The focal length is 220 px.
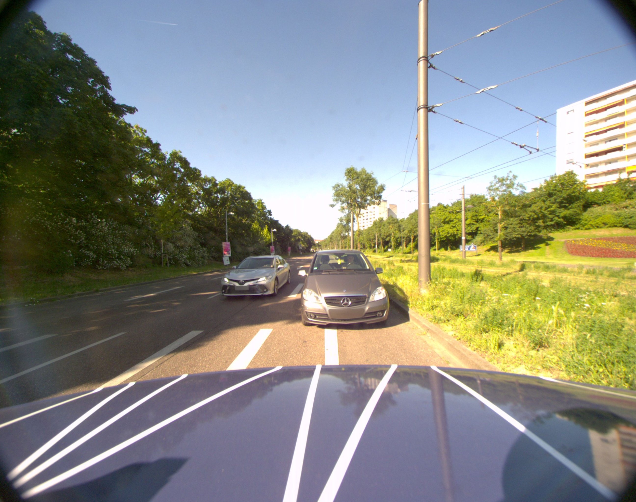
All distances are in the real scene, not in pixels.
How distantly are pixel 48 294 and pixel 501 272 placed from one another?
23.0m

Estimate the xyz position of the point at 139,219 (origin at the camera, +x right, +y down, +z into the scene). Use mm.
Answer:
(-15759, -3000, 19580)

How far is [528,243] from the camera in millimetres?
36470

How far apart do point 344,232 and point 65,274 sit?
103 feet

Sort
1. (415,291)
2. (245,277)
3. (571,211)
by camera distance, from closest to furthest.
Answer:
(415,291) < (245,277) < (571,211)

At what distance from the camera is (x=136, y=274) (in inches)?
614

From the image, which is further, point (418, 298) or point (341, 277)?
point (418, 298)

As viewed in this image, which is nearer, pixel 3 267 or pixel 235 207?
pixel 3 267

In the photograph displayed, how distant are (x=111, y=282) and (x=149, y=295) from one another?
19.0ft

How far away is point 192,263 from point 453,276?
21.7 metres

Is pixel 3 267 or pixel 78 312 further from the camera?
pixel 3 267

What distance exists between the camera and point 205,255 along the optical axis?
82.8 feet

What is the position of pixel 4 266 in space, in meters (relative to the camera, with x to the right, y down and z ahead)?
(-15.33, 0.61, 10.87)

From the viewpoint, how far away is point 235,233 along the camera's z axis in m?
35.8

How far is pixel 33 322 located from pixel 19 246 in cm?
951

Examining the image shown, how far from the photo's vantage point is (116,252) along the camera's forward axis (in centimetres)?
1529

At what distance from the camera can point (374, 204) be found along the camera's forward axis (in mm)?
17101

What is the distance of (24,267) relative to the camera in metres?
11.5

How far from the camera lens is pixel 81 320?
6103mm

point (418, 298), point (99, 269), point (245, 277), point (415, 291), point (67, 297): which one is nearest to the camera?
point (418, 298)

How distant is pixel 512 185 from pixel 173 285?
83.6ft

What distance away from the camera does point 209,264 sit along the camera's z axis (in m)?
25.9

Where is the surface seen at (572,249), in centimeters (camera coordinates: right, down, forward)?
(3427, -55, 3023)
